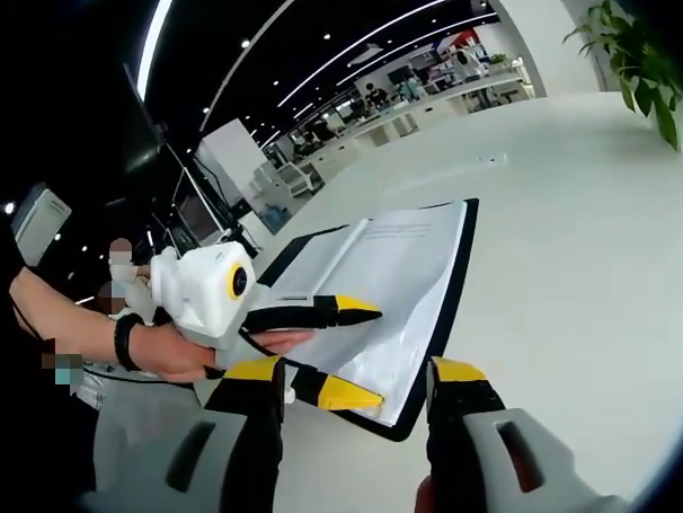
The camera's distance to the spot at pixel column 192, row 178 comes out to 57.4 centimetres.
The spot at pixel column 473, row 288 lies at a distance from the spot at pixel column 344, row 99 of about 594.0 centimetres.
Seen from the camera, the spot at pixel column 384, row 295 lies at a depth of 25.6 centimetres.
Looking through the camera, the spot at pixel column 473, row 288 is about 20.2 centimetres away.
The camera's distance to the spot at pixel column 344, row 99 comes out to 479.6 centimetres.
